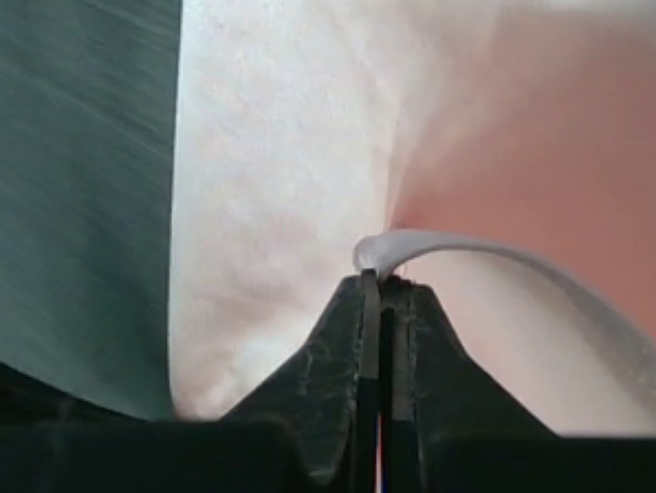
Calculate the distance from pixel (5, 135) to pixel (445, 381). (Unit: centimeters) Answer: Somewhere around 25.0 centimeters.
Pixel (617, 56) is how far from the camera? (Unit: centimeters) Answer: Depth: 15.2 centimeters.
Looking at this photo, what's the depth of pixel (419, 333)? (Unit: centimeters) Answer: Roughly 11.3 centimeters from the viewpoint.
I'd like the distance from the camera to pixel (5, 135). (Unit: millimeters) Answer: I'd estimate 306 millimeters.
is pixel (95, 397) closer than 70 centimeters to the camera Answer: yep
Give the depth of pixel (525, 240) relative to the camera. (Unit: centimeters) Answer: 18.7 centimeters, roughly.
